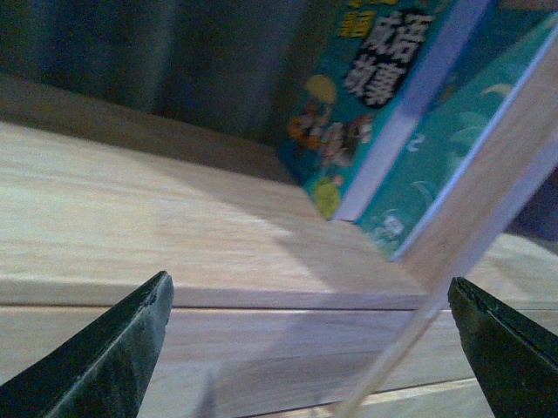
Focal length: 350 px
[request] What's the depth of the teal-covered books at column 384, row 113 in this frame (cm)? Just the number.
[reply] 30.5
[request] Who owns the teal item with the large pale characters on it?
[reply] The photo can't show who owns it.
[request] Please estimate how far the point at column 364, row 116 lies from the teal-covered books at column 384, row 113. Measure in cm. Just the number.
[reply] 2.7
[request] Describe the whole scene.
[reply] This is a tilted, close view of a pale wooden shelf unit with a dark back. Teal items with colourful pictures and pale characters, which look like books, stand near an upright panel on the right. Two dark gripper fingers reach in from the bottom corners.
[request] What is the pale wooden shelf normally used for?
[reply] It is normally used for holding and storing things such as books.
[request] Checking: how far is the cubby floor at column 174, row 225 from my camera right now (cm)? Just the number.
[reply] 24.2
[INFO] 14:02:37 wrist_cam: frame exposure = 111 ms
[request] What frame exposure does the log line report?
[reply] The log line reports a frame exposure of 111 ms.
